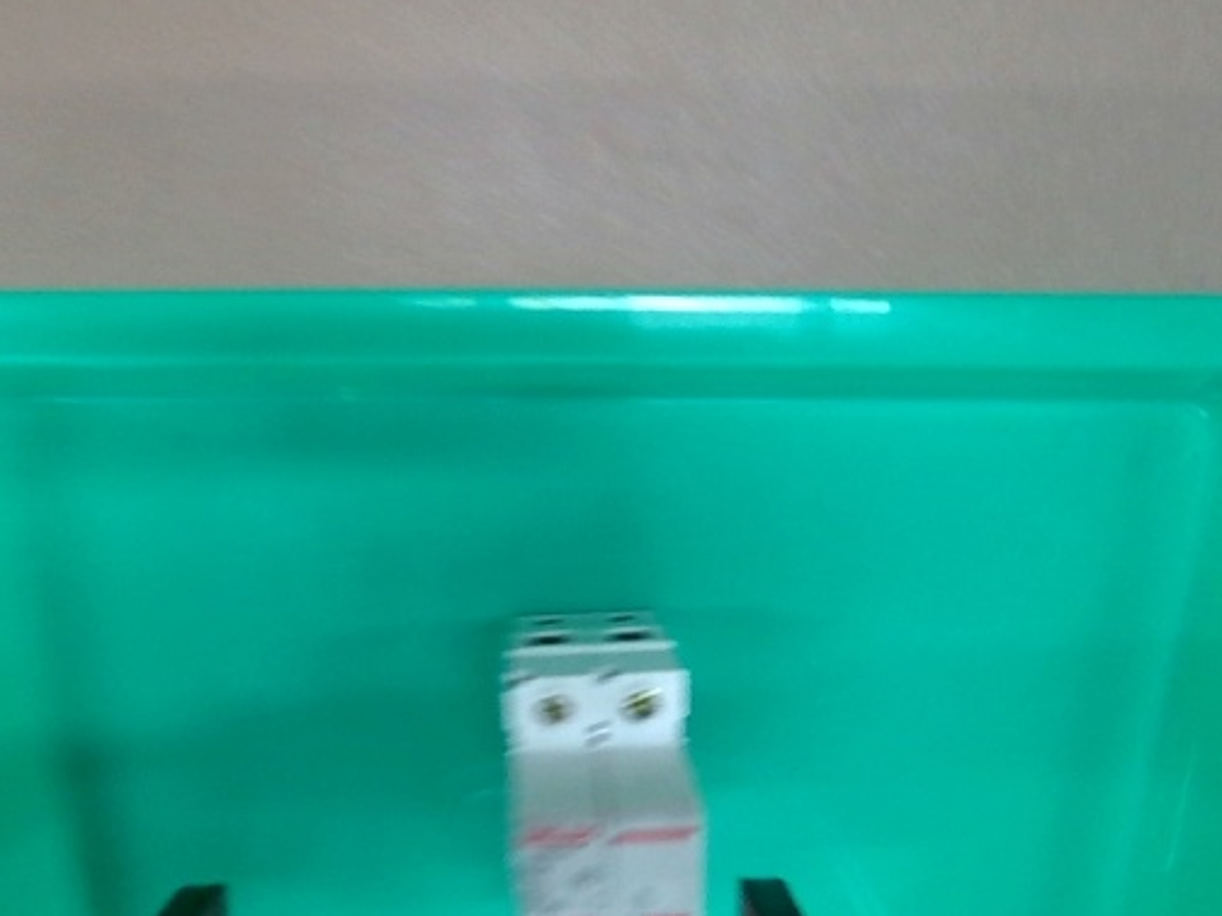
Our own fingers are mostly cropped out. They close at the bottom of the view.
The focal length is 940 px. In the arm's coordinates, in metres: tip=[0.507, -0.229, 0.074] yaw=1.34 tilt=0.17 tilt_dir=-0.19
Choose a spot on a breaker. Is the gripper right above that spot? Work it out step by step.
Breaker: at (601, 815)
Going straight down, the gripper lands at: (497, 712)
Gap right in the image ≈ 0.021 m
Gap up in the image ≈ 0.009 m (as if seen from straight overhead; perspective puts the point's pixel below the landing spot)
Image right, in the arm's axes = (cos(yaw), sin(yaw)) = (cos(1.34), sin(1.34)) = (0.229, 0.973)
Image up, in the arm's axes = (-sin(yaw), cos(yaw)) = (-0.973, 0.229)
Move = gap right × image right + gap up × image up = 0.021 × (0.229, 0.973) + 0.009 × (-0.973, 0.229) = (-0.004, 0.022) m
Target = tip + move = (0.507, -0.229) + (-0.004, 0.022) = (0.503, -0.207) m
Distance to move = √((-0.004)² + 0.022²) = 0.022 m
Lined up (within 0.02 m)? 0.022 ≥ 0.02, so no
